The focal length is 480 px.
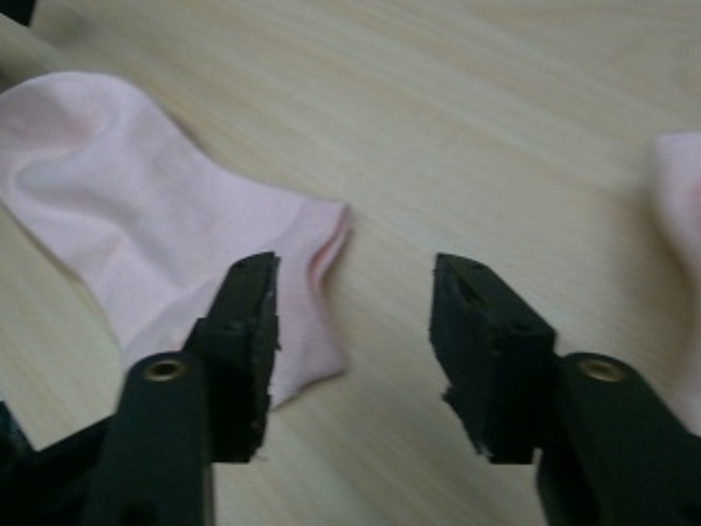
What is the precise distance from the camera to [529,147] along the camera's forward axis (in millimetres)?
176

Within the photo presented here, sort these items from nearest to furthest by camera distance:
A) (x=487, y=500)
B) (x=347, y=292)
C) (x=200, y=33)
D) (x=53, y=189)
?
(x=487, y=500)
(x=347, y=292)
(x=53, y=189)
(x=200, y=33)

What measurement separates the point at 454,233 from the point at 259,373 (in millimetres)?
106

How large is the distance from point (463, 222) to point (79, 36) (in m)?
0.232

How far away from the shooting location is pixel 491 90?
0.621ft

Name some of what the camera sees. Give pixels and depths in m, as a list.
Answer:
- sock (156, 231): 0.179 m

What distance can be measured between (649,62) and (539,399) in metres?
0.165

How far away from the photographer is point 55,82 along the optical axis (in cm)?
18.8

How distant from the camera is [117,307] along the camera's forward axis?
0.570ft

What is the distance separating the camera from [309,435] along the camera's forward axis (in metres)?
0.145

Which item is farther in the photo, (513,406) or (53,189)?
(53,189)

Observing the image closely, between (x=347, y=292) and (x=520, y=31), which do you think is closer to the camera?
(x=347, y=292)

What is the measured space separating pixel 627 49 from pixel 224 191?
16.3 centimetres

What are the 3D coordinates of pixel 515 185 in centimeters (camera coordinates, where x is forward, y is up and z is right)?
(17.1, 2.7, 5.7)

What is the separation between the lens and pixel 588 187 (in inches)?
6.54

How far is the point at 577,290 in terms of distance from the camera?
0.152 meters

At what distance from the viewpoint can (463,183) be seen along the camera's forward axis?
0.571ft

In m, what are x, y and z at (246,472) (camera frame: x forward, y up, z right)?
(0.144, -0.064, -0.032)
